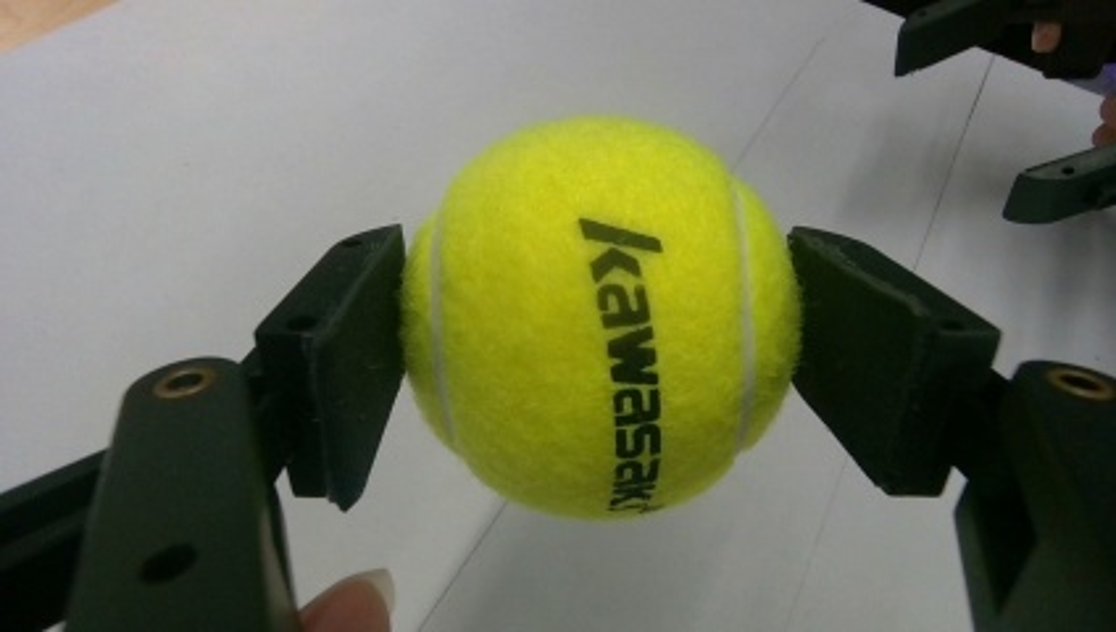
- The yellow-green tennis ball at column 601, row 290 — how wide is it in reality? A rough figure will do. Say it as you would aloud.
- Five centimetres
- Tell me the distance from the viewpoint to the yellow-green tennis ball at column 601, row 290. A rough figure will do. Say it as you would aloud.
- Six centimetres
